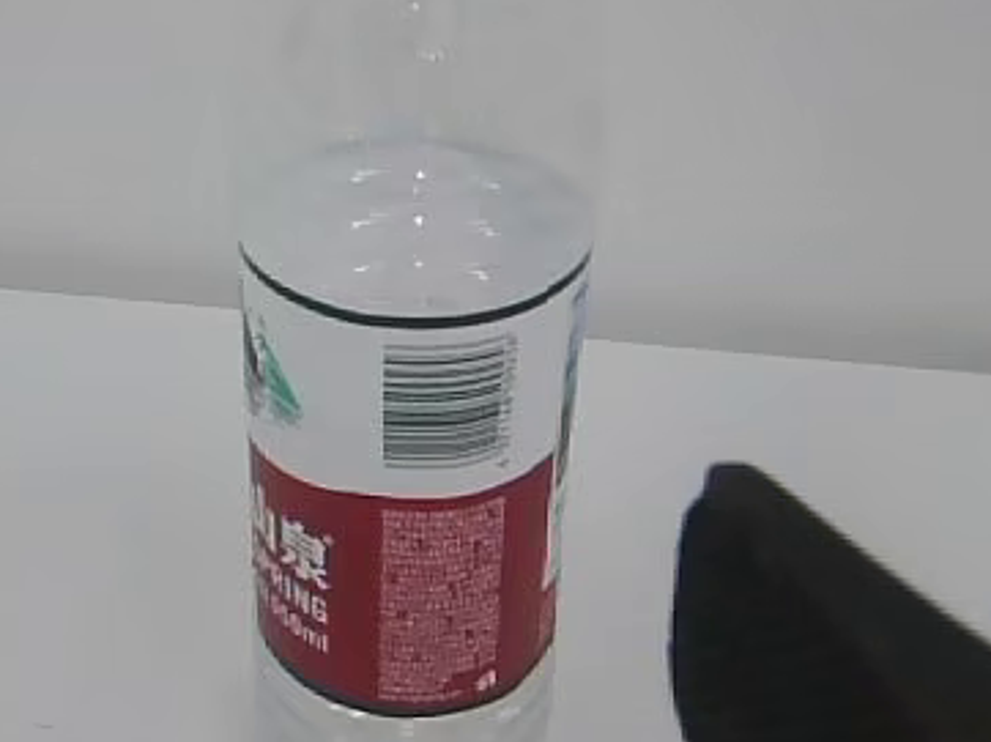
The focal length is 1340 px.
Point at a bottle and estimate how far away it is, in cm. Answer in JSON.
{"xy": [420, 99], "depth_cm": 20.7}
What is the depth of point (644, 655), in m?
0.315
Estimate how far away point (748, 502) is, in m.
0.107
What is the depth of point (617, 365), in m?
0.421
